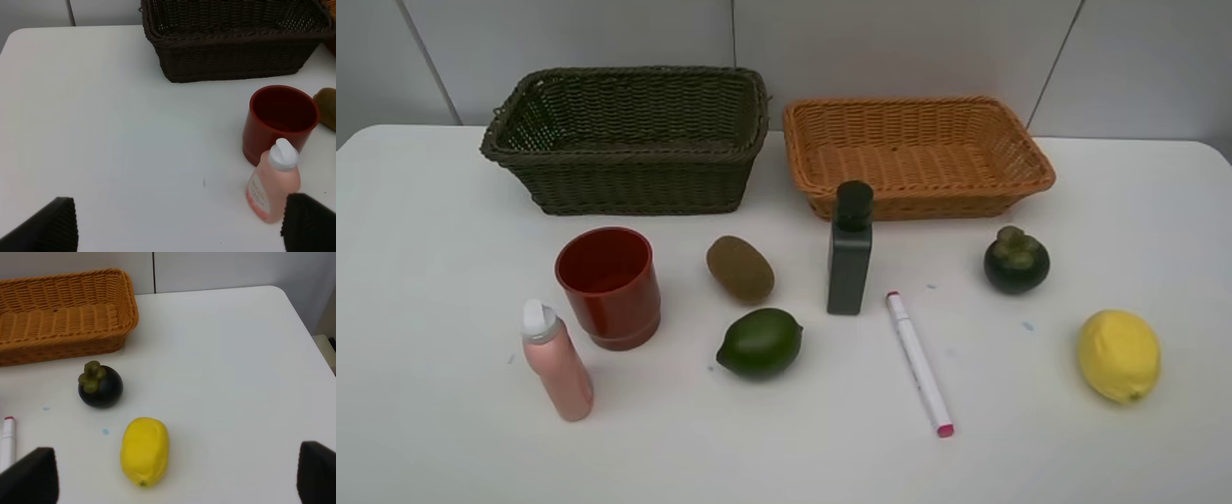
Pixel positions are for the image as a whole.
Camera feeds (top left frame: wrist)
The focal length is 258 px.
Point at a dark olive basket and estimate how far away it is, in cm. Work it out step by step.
Position in the image: (236, 42)
Endpoints: (149, 41), (323, 41)
Size in the image = 323 - 149 = 174 px
Real size ~ 30.2 cm
Depth = focal length * real size / size in the image = 258 * 30.2 / 174 = 44.8 cm
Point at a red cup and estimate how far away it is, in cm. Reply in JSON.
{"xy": [281, 123], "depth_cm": 42.1}
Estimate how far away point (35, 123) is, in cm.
45.9
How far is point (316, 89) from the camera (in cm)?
51.7
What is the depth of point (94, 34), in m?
0.633
